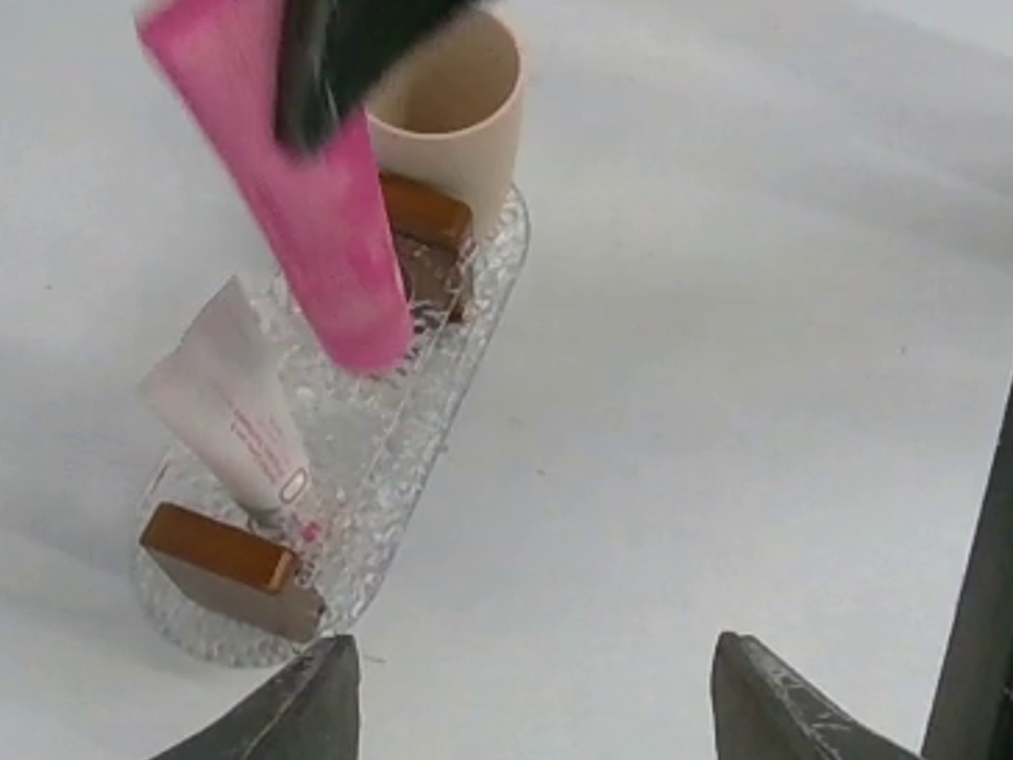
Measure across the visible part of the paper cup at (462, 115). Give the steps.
Physical size: about 7.8 cm
Opposite edges: (418, 182), (515, 36)
Apparent size = sqrt((515 - 418)^2 + (182 - 36)^2) = 175 px
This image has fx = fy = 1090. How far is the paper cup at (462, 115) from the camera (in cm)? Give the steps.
Distance from the camera = focal length * physical size / apparent size = 1090 * 7.8 / 175 = 48.6 cm
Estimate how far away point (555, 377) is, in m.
0.534
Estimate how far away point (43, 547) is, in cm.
49.2
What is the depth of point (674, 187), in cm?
57.9
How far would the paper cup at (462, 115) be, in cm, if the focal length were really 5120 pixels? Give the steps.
Distance from the camera = focal length * physical size / apparent size = 5120 * 7.8 / 175 = 228.2 cm
